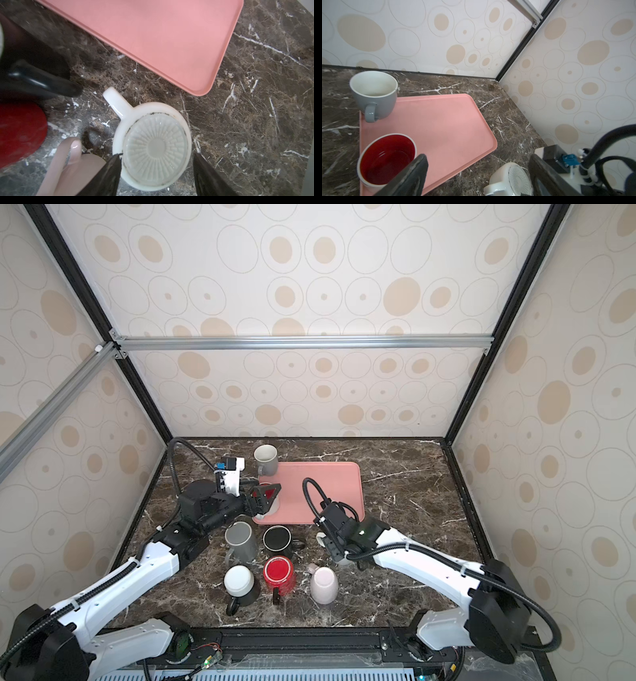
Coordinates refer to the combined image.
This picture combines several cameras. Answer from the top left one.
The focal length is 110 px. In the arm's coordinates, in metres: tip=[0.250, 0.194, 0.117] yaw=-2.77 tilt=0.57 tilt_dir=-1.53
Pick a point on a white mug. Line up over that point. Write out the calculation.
White mug: at (154, 147)
Spot straight below the gripper: (151, 148)
Offset right in the image ≈ 0.004 m
Offset up in the image ≈ 0.001 m
Image right, in the arm's axes = (cos(yaw), sin(yaw)) = (cos(-2.77), sin(-2.77)) = (-0.932, -0.363)
Image up, in the arm's axes = (-sin(yaw), cos(yaw)) = (0.363, -0.932)
Move = offset right * image right + offset up * image up = 0.004 * (-0.932, -0.363) + 0.001 * (0.363, -0.932) = (-0.003, -0.002) m
Target = tip + move = (0.250, 0.194) + (-0.003, -0.002) = (0.247, 0.192) m
Length of the move = sqrt((-0.003)^2 + (-0.002)^2) = 0.004 m
Lined up to begin with (within 0.02 m)? 0.004 < 0.02, so yes
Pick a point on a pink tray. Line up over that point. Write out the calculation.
Pink tray: at (153, 34)
Spot straight below the gripper: (151, 148)
Offset right in the image ≈ 0.017 m
Offset up in the image ≈ 0.174 m
Image right, in the arm's axes = (cos(yaw), sin(yaw)) = (cos(-2.77), sin(-2.77)) = (-0.932, -0.363)
Image up, in the arm's axes = (-sin(yaw), cos(yaw)) = (0.363, -0.932)
Move = offset right * image right + offset up * image up = 0.017 * (-0.932, -0.363) + 0.174 * (0.363, -0.932) = (0.047, -0.168) m
Target = tip + move = (0.250, 0.194) + (0.047, -0.168) = (0.297, 0.026) m
Length of the move = sqrt(0.047^2 + (-0.168)^2) = 0.174 m
Lined up to begin with (within 0.02 m)? 0.174 >= 0.02, so no
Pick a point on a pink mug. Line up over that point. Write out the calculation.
Pink mug: at (81, 166)
Spot straight below the gripper: (151, 148)
Offset right in the image ≈ -0.090 m
Offset up in the image ≈ -0.037 m
Image right, in the arm's axes = (cos(yaw), sin(yaw)) = (cos(-2.77), sin(-2.77)) = (-0.932, -0.363)
Image up, in the arm's axes = (-sin(yaw), cos(yaw)) = (0.363, -0.932)
Move = offset right * image right + offset up * image up = -0.090 * (-0.932, -0.363) + (-0.037) * (0.363, -0.932) = (0.070, 0.067) m
Target = tip + move = (0.250, 0.194) + (0.070, 0.067) = (0.320, 0.261) m
Length of the move = sqrt(0.070^2 + 0.067^2) = 0.097 m
Lined up to begin with (within 0.02 m)? 0.097 >= 0.02, so no
